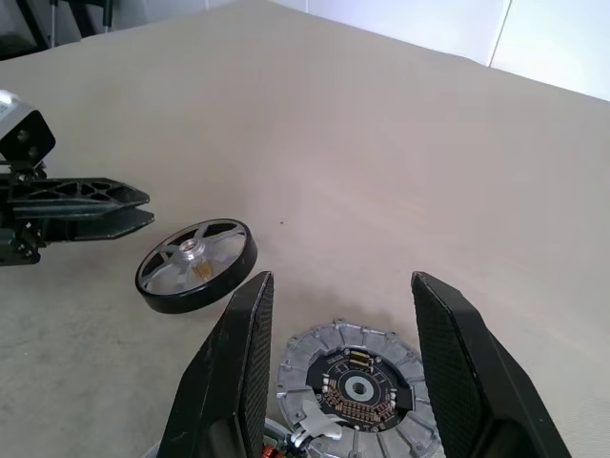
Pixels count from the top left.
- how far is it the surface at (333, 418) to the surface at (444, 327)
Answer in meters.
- roughly 0.118 m
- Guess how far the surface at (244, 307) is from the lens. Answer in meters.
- roughly 0.080 m
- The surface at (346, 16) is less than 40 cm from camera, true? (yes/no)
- no
